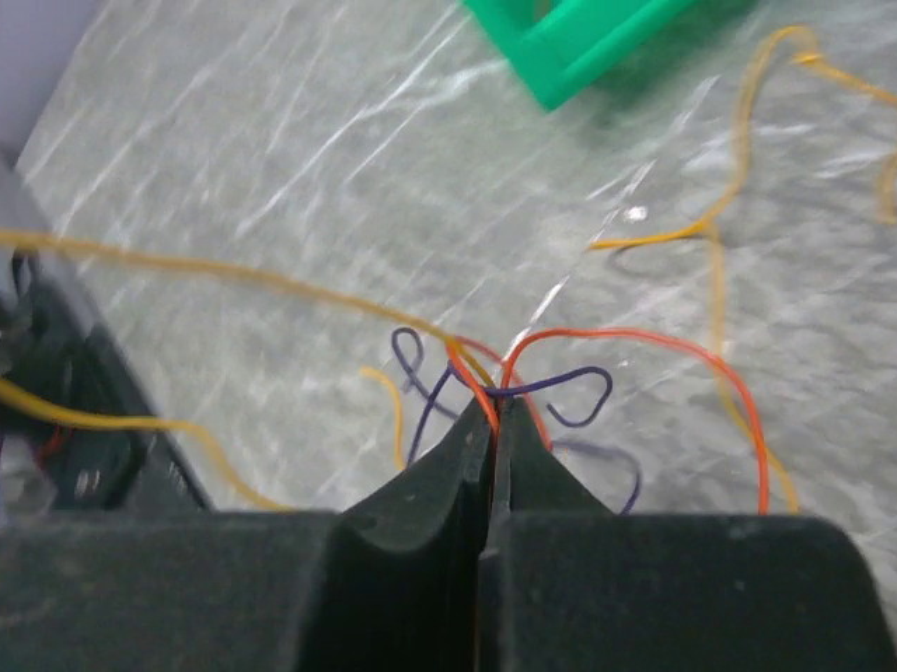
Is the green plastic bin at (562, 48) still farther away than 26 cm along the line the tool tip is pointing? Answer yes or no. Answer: No
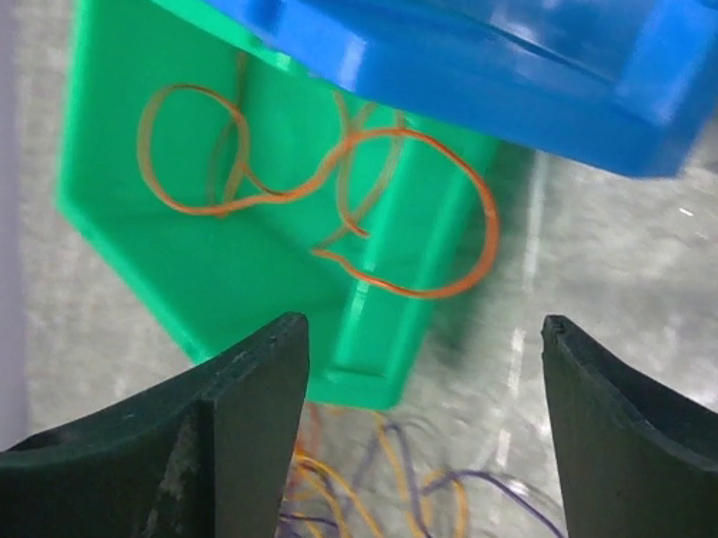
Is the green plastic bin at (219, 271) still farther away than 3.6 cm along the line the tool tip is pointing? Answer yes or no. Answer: Yes
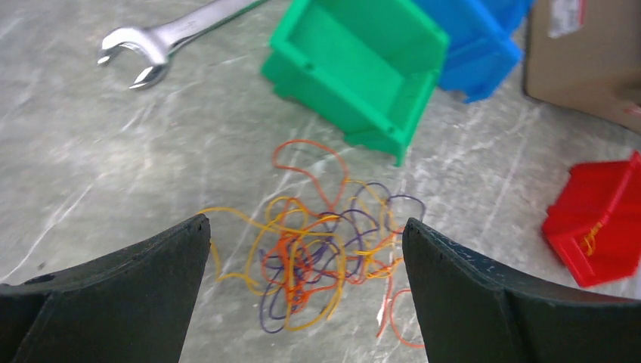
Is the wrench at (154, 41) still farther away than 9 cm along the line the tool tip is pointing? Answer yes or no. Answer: Yes
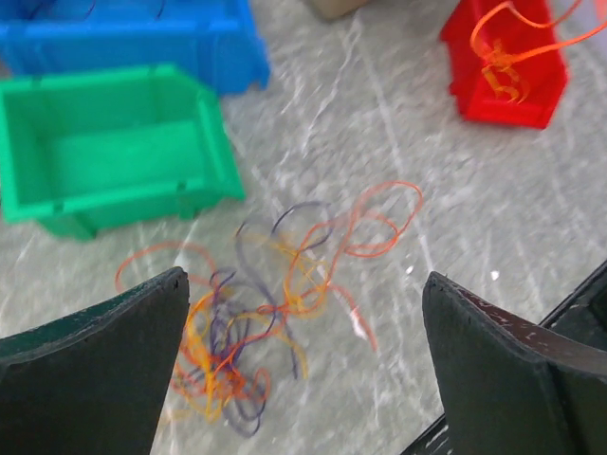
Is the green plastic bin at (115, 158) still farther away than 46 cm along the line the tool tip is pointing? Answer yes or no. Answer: No
